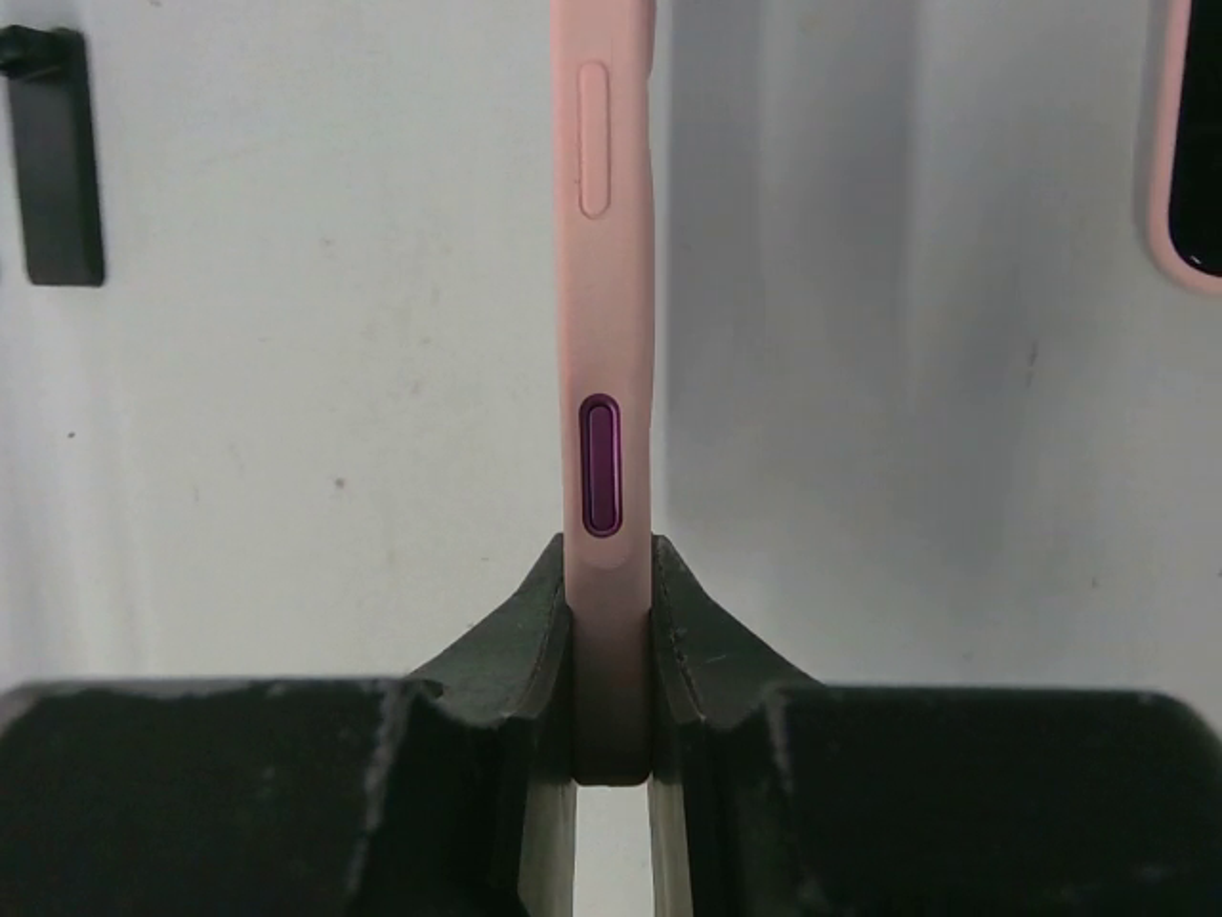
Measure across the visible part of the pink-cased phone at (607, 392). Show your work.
True span: about 1.2 cm
Edges: (560, 392), (652, 392)
Apparent span = 652 - 560 = 92 px
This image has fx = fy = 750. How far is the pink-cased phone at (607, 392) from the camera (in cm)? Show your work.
Depth = focal length * true span / apparent span = 750 * 1.2 / 92 = 9.8 cm
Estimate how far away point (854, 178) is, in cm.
16.5
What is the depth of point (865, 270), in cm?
16.6
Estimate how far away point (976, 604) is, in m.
0.163
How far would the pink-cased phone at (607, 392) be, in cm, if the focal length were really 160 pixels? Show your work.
Depth = focal length * true span / apparent span = 160 * 1.2 / 92 = 2.1 cm
